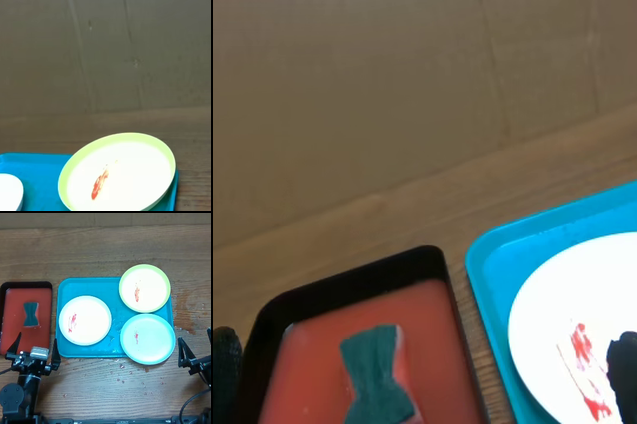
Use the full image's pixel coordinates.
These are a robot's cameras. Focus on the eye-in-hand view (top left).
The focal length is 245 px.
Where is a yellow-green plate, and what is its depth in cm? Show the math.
Location: (120, 174)
Opposite edges: (64, 204), (171, 151)
Size in pixels = sqrt((171 - 64)^2 + (204 - 151)^2) = 119 px
Real size ≈ 18.2 cm
Depth = focal length * real size / size in pixels = 245 * 18.2 / 119 = 37.5 cm
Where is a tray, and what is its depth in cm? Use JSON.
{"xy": [31, 167], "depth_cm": 49.6}
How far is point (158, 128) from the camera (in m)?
0.542
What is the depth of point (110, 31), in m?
0.605
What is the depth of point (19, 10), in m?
0.666
